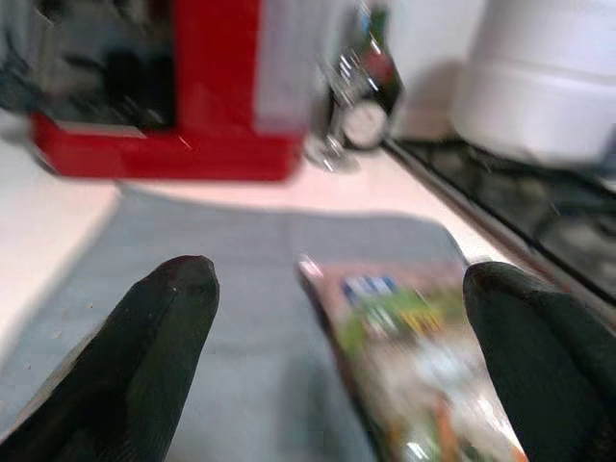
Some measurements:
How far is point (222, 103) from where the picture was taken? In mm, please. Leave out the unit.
349
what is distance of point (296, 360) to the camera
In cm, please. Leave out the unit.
20.3
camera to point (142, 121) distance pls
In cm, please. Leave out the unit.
36.1
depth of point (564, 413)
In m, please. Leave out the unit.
0.065
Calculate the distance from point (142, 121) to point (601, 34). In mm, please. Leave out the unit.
434
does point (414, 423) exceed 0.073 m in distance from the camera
yes
